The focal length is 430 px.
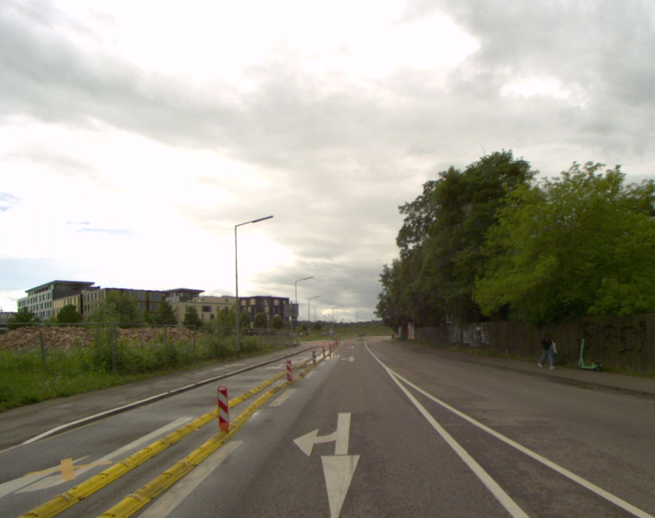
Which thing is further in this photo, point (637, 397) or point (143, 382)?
point (143, 382)

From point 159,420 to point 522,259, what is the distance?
46.9ft

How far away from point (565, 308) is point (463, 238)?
9.05 m

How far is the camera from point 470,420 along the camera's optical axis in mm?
7436

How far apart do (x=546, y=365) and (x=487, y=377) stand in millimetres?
2743

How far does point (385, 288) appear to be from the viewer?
67.1 meters

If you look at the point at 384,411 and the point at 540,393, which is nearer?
the point at 384,411

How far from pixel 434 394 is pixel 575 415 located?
3.63m

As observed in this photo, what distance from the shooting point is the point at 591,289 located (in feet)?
50.5

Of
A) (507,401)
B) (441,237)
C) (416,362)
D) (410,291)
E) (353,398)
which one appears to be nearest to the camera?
(507,401)

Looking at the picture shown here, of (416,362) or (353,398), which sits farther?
(416,362)

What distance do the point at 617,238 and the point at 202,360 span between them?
1933cm

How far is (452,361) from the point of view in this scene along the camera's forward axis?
76.5 ft

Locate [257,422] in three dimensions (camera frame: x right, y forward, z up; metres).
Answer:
(-1.35, 7.96, -3.13)

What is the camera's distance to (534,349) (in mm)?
19814

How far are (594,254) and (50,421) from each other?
1696 centimetres

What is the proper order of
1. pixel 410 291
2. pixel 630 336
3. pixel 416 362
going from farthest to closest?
pixel 410 291
pixel 416 362
pixel 630 336

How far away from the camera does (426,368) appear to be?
18.8m

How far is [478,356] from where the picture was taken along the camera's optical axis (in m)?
24.4

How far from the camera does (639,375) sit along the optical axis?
42.3 feet

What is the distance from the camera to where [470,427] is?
6.89 m

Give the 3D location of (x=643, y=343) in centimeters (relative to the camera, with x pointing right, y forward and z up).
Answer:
(1023, 1297, -267)

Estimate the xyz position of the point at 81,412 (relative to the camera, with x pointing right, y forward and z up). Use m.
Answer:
(-5.37, 9.32, -3.38)
